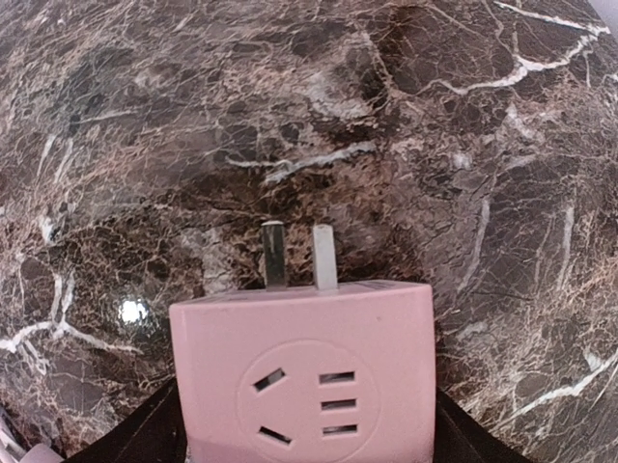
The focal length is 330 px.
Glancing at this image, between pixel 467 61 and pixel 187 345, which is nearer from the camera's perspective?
pixel 187 345

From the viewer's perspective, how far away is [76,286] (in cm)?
12.7

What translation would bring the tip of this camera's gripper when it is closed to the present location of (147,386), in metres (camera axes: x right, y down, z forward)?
(-0.066, 0.014, 0.028)

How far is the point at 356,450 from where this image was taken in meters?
0.062

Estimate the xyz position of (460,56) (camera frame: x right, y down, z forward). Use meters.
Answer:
(0.080, -0.088, 0.136)

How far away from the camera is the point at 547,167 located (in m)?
0.129

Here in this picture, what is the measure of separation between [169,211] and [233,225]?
28mm

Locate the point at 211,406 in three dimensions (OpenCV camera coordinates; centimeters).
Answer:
(-1.9, 3.8, 6.4)

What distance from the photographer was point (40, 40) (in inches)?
5.78

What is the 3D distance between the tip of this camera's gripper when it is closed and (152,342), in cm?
6.9

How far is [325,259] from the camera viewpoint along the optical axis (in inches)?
3.50

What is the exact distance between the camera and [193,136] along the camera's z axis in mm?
134

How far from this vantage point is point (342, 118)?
0.133 m

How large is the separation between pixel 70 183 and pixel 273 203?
10.2 centimetres

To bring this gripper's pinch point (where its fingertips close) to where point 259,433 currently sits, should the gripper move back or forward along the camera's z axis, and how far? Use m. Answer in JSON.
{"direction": "back", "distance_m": 0.030}

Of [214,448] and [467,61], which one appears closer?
[214,448]

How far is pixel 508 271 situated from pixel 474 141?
5.9 centimetres

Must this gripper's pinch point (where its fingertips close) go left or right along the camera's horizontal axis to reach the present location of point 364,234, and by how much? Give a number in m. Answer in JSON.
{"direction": "right", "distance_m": 0.025}

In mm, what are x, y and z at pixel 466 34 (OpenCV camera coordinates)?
(88, -105, 138)

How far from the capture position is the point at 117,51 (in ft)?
0.464

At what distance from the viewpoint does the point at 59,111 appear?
139 millimetres

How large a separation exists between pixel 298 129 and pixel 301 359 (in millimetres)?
97

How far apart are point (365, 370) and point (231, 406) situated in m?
0.030

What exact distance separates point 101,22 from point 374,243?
196 millimetres

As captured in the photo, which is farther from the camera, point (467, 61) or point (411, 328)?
point (467, 61)
